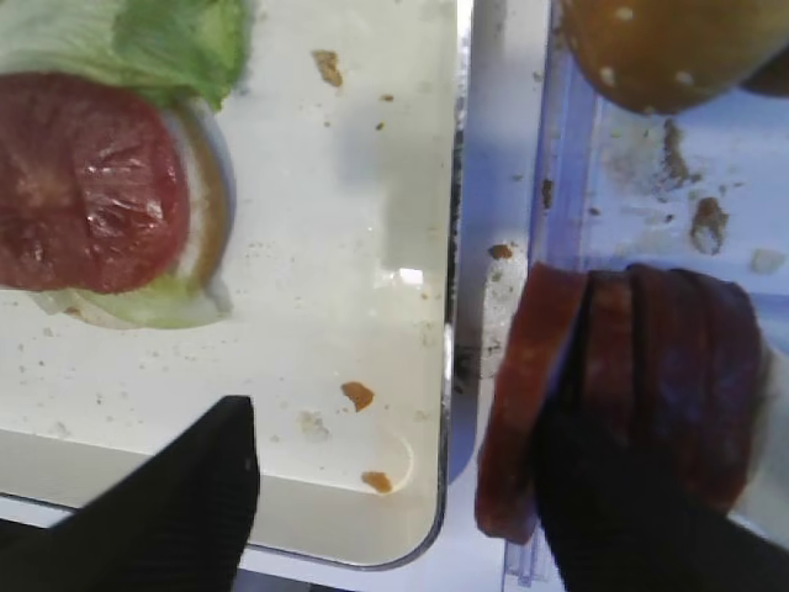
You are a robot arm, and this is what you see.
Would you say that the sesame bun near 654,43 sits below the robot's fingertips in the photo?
no
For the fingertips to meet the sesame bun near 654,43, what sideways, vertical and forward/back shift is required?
3.6 cm right, 7.4 cm up, 0.8 cm back
